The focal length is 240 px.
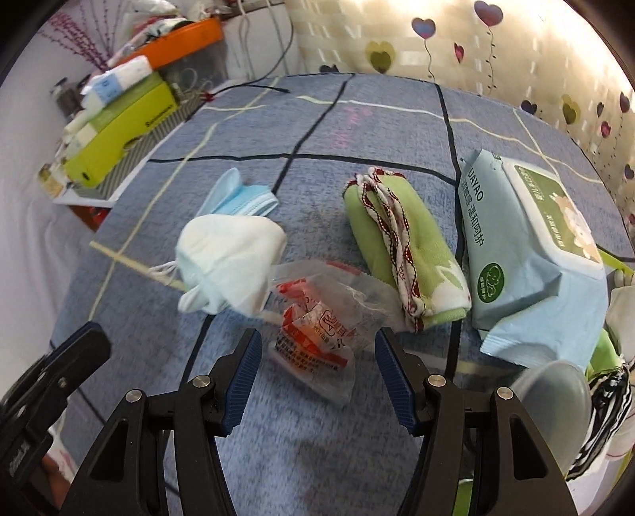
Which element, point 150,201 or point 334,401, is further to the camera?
point 150,201

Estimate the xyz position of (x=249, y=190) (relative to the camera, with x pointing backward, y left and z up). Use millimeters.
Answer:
(-185, 54, 64)

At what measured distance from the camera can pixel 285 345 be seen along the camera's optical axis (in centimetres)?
12.1

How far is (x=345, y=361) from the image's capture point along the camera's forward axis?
0.122m

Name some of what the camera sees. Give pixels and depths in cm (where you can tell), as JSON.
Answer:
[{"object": "pale blue wipes pack", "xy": [528, 246]}, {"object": "folded green cloth", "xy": [404, 237], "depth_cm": 12.8}, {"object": "blue face mask", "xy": [237, 198], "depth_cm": 17.9}, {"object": "clear round lid", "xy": [551, 392]}, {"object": "rolled white cloth", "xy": [226, 258], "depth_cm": 13.2}, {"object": "yellow-green box", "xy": [118, 146]}]

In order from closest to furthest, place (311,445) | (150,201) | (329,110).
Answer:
(311,445)
(150,201)
(329,110)

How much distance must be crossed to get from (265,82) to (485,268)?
516mm

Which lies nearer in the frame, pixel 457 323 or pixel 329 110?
pixel 457 323

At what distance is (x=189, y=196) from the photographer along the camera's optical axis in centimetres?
23.2

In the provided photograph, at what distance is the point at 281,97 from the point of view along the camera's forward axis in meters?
0.328

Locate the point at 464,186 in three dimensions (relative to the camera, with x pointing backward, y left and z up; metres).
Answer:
(-0.165, -0.121, 0.068)

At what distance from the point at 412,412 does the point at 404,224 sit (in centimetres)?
9.9

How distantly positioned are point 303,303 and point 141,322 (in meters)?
0.152

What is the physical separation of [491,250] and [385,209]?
0.236 feet

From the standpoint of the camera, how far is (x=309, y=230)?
18.5 centimetres

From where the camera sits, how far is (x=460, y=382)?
0.385ft

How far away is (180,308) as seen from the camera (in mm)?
137

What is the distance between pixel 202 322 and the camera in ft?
0.526
